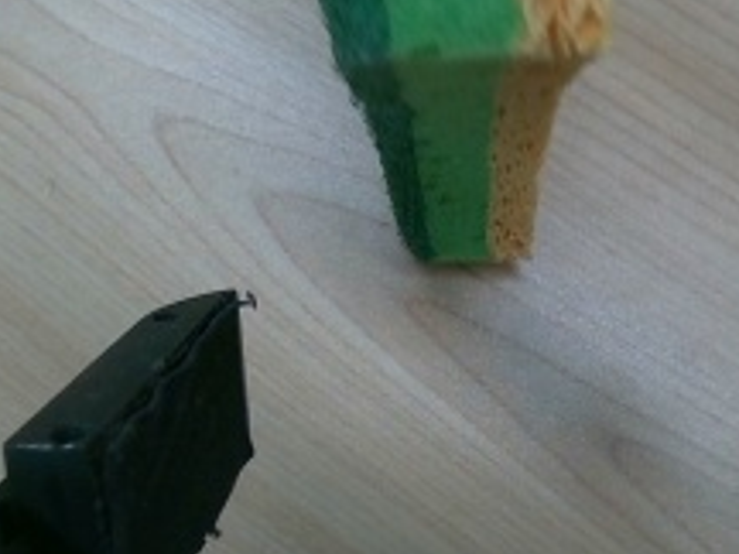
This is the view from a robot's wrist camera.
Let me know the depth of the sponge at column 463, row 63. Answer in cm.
Roughly 6.8 centimeters.
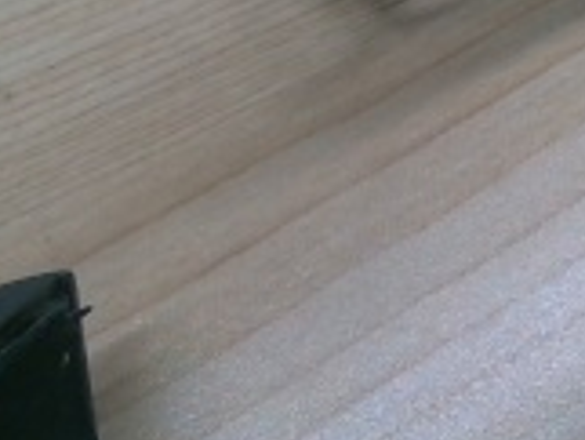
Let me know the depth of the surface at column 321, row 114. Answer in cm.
Roughly 12.5 centimeters.
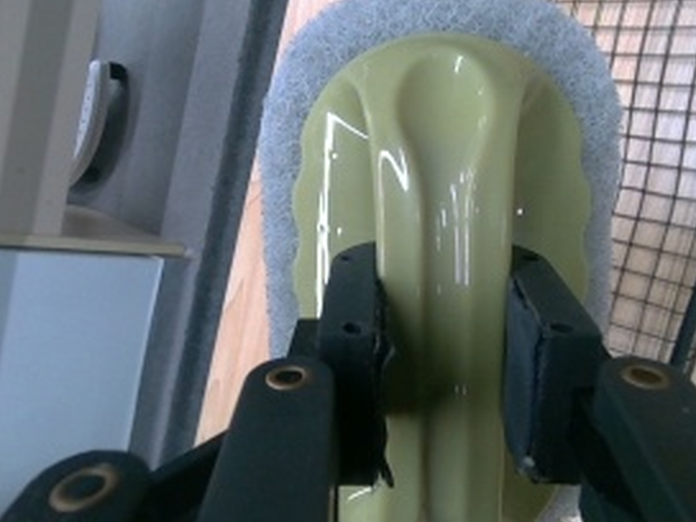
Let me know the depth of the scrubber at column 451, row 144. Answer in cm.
Roughly 8.9 centimeters.
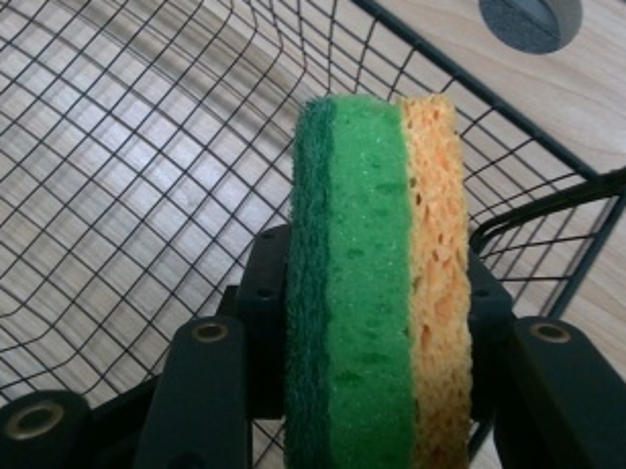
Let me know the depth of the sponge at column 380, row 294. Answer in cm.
Roughly 6.4 centimeters.
